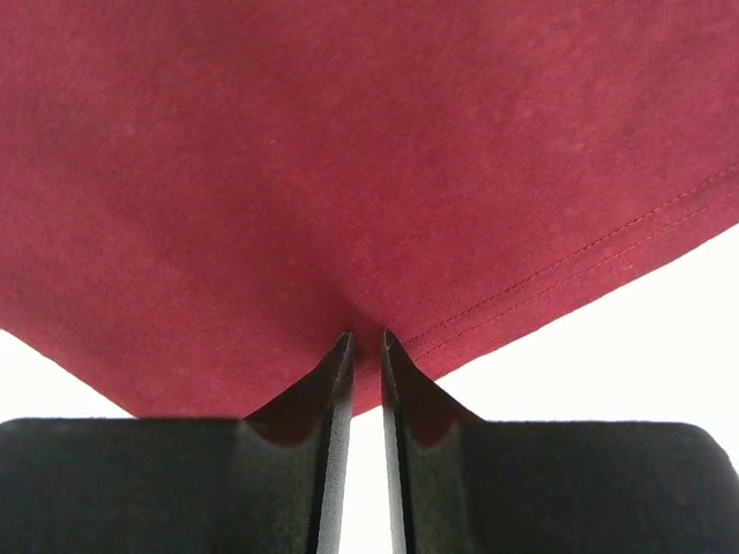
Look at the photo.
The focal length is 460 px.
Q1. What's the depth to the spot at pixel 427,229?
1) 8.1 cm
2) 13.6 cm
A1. 2

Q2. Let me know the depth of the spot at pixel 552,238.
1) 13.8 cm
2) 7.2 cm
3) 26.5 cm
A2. 1

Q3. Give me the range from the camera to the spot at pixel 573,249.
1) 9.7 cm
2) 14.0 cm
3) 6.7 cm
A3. 2

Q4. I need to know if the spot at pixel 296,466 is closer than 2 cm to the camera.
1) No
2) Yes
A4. 1

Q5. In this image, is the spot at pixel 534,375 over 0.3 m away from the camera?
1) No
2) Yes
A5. 1

